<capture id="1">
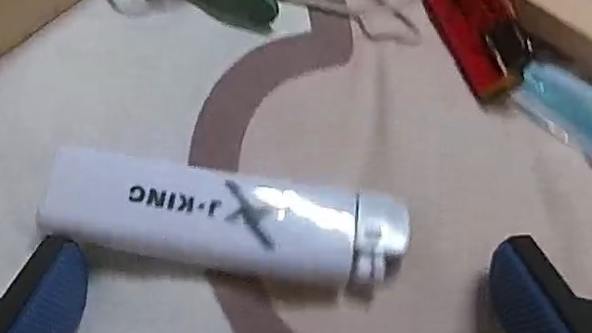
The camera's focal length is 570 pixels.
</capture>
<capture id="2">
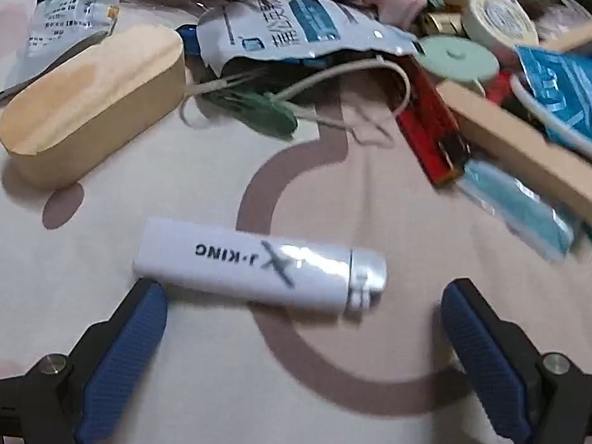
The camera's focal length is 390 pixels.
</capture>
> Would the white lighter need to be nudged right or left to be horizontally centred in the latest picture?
right
